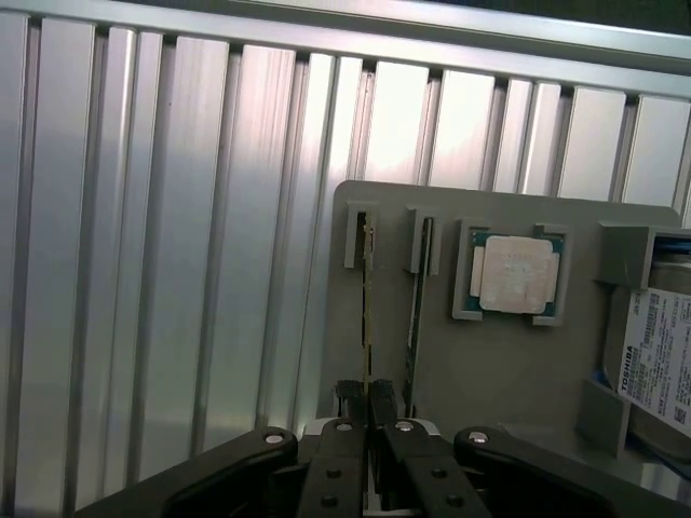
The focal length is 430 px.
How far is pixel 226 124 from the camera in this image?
0.258 meters

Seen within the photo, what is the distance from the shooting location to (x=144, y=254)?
26.2 centimetres

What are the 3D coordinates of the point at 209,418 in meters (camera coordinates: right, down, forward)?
(-0.086, 0.098, 0.270)

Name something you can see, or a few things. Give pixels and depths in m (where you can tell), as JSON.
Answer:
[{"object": "ram", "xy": [367, 292]}, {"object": "square silver processor", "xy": [517, 273], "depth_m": 0.240}, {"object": "grey holder", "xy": [486, 368], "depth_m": 0.257}, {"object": "hard drive", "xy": [653, 362], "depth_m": 0.210}]

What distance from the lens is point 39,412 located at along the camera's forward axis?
27.0 cm

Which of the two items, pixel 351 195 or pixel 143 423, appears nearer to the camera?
pixel 351 195

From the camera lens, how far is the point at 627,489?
3.15 inches

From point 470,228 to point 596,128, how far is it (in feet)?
0.336

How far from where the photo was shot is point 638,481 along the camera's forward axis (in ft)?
0.885

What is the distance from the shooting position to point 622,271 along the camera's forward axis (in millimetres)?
232

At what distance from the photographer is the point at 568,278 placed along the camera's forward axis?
25.3 cm

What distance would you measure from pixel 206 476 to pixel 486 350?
205 mm

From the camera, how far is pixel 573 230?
242 mm

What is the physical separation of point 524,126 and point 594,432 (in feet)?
0.607

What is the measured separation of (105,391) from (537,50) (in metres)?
0.342

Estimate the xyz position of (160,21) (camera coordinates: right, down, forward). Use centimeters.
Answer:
(-11.0, -14.6, 25.2)
